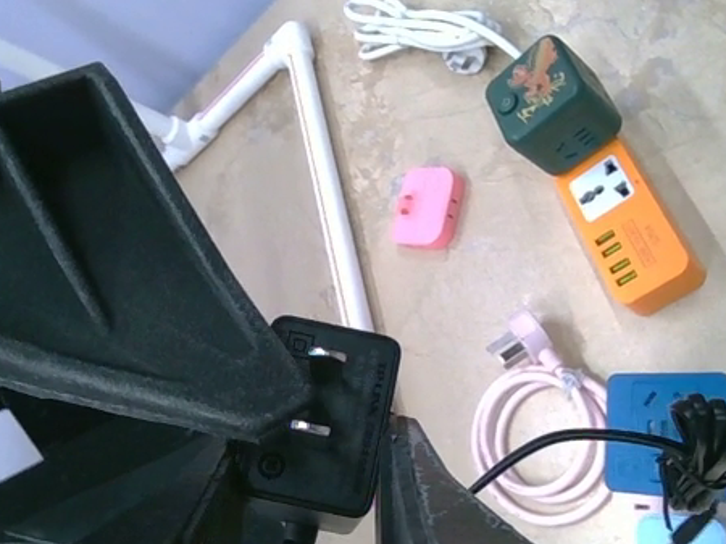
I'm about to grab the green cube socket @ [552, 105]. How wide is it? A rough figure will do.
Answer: approx. 62 millimeters
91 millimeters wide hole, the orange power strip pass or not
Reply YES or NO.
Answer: YES
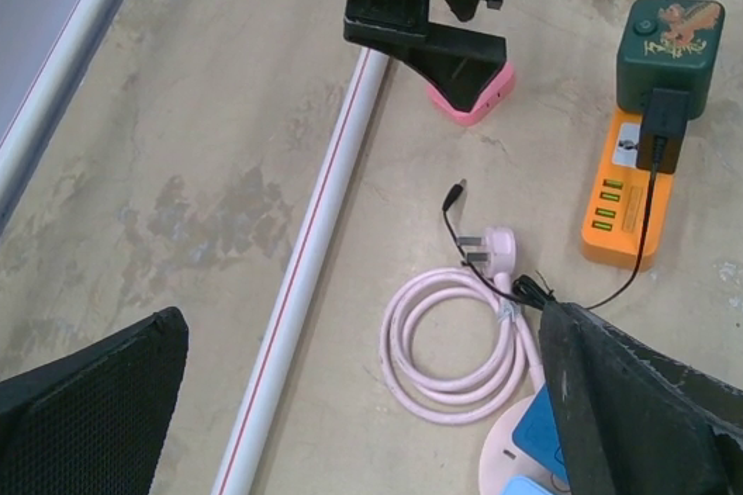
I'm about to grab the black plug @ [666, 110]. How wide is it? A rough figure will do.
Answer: approx. 26 millimeters
